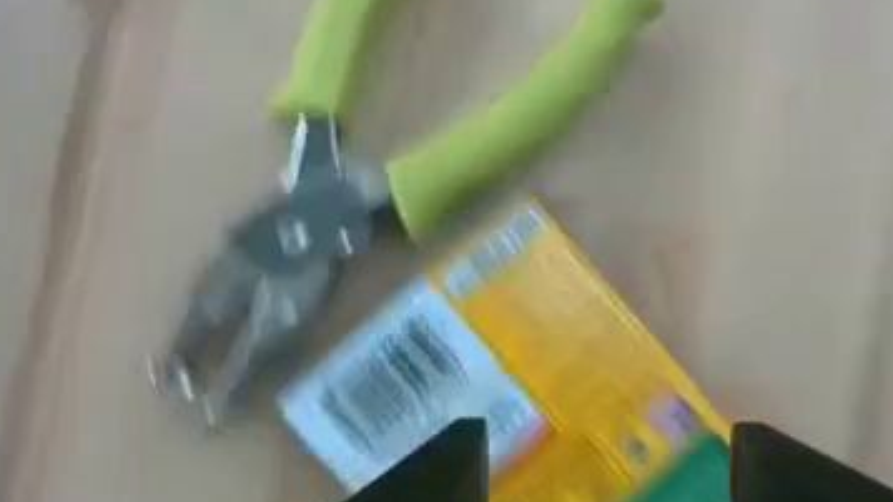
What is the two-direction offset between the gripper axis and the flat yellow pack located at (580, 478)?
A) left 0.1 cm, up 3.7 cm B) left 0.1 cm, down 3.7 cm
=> B) left 0.1 cm, down 3.7 cm
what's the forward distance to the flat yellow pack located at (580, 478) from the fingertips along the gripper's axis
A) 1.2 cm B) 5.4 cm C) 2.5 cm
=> B) 5.4 cm
